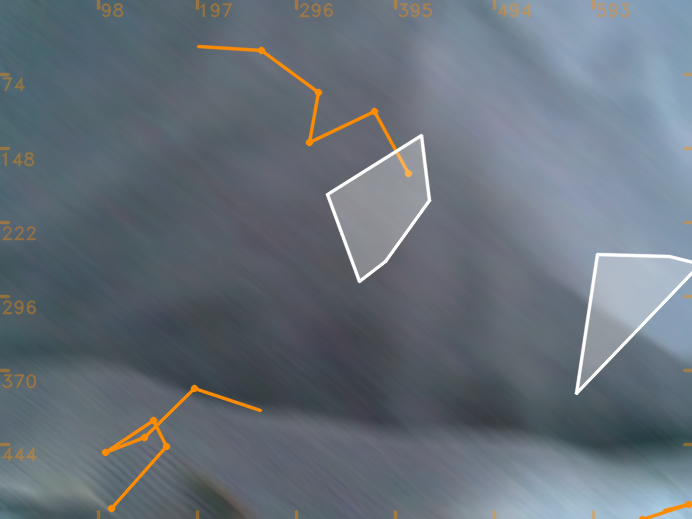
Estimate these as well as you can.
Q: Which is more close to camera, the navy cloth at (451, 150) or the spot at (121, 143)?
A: spot at (121, 143)
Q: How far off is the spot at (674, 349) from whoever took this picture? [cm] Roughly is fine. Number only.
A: 27
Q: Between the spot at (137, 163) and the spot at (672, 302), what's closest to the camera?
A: spot at (137, 163)
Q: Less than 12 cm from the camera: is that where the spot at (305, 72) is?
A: no
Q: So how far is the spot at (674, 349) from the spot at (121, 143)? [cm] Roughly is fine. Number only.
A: 22
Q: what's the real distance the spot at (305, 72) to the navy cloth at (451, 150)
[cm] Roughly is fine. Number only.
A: 5
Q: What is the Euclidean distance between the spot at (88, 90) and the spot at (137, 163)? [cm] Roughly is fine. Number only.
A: 2
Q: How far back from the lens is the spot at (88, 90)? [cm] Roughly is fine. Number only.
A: 15
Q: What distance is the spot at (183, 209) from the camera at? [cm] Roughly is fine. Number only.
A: 17
